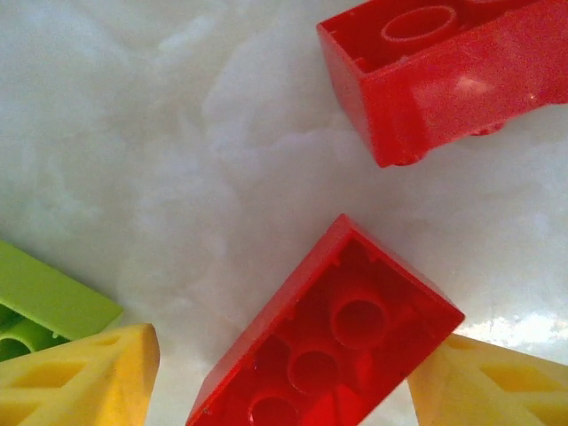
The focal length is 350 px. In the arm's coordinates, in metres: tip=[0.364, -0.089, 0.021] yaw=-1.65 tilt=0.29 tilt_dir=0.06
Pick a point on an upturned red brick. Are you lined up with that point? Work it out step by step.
Upturned red brick: pixel (328, 346)
Going straight down, the gripper lands at: (281, 343)
Error right in the picture ≈ 0.011 m
Error up in the picture ≈ 0.007 m
Picture right, in the arm's axes = (cos(yaw), sin(yaw)) = (cos(-1.65), sin(-1.65)) = (-0.079, -0.997)
Picture up, in the arm's axes = (-sin(yaw), cos(yaw)) = (0.997, -0.079)
Move = error right × picture right + error up × picture up = 0.011 × (-0.079, -0.997) + 0.007 × (0.997, -0.079) = (0.006, -0.012) m
New position = tip + move = (0.364, -0.089) + (0.006, -0.012) = (0.370, -0.101) m
Distance to move = √(0.006² + (-0.012)²) = 0.013 m
Lined up (within 0.02 m)? 0.013 < 0.02, so yes
